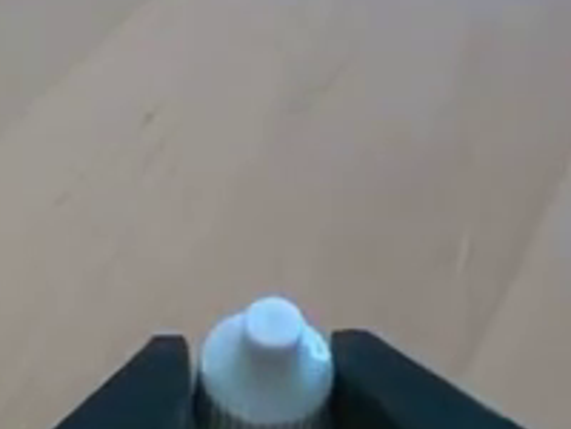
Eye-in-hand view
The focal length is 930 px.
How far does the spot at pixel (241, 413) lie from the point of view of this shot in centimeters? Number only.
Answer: 9.5
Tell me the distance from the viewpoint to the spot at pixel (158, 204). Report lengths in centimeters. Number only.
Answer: 17.1
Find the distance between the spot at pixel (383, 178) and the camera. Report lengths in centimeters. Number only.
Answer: 17.9
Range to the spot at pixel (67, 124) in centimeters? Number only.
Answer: 18.3
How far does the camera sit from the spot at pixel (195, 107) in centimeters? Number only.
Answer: 18.8
